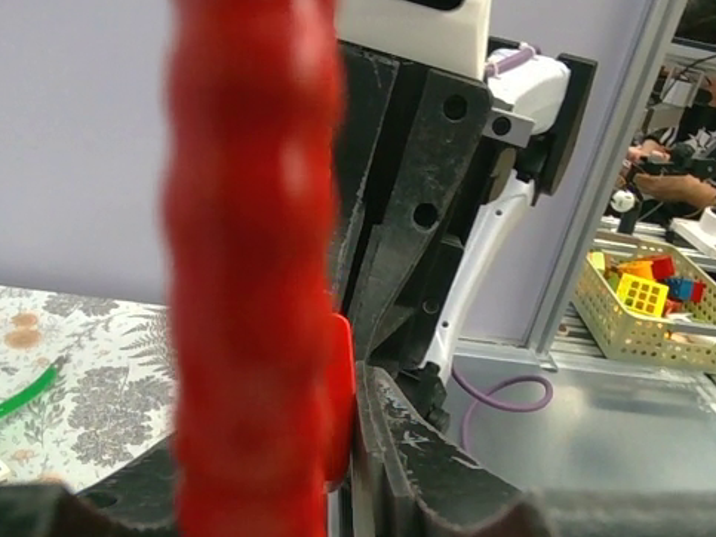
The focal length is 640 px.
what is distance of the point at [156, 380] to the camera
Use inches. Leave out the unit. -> 26.9
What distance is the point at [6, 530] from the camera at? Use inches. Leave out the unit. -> 1.2
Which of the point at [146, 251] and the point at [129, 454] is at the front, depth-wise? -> point at [129, 454]
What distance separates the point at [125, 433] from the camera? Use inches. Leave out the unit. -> 23.7
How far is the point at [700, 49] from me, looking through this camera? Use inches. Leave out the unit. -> 37.8
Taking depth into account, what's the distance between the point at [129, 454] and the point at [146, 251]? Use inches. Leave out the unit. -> 12.8
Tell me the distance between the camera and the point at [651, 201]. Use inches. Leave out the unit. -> 54.3
